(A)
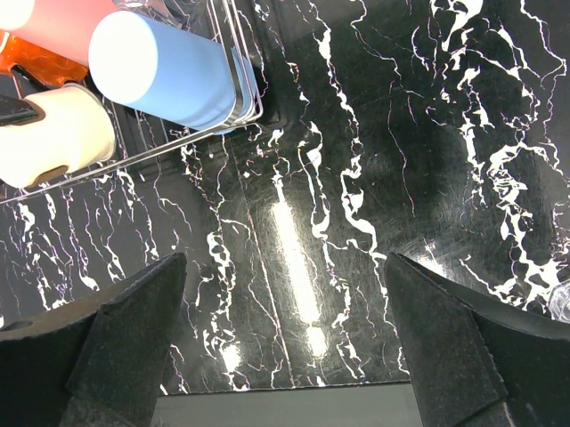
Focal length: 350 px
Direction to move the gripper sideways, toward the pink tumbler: left.
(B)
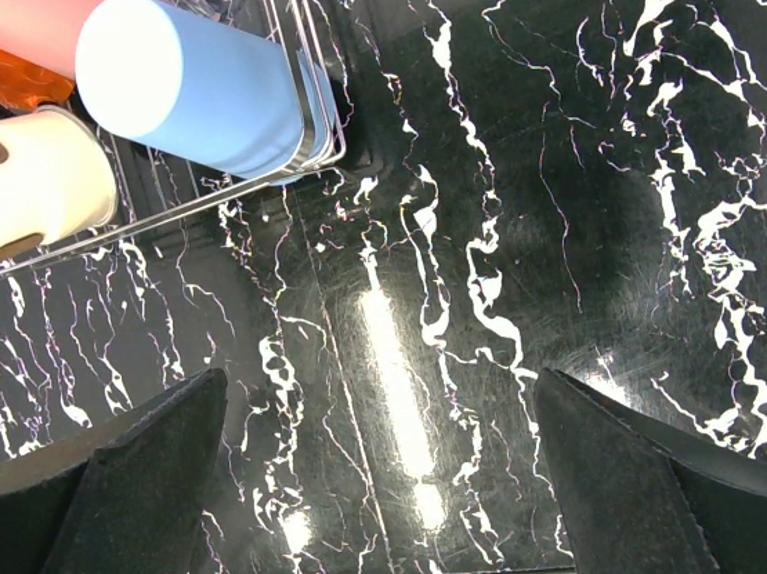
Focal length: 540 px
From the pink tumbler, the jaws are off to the right as seen in the photo.
